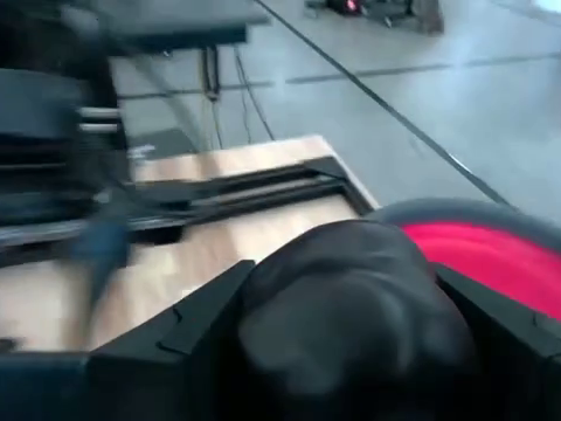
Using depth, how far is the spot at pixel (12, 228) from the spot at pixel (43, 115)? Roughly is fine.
Just about 3 inches.
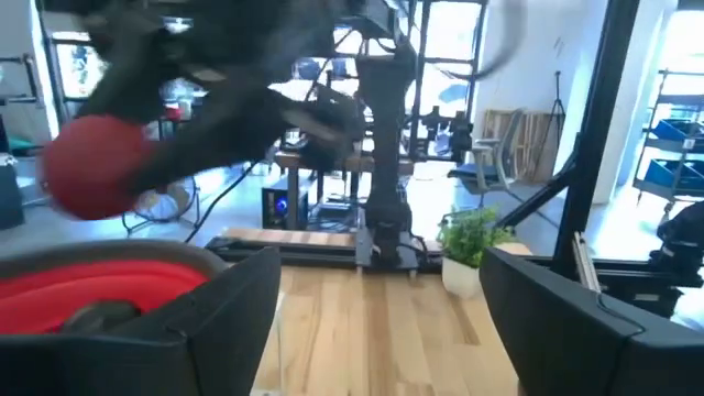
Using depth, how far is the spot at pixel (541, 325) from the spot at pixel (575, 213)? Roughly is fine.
Just about 28 inches.
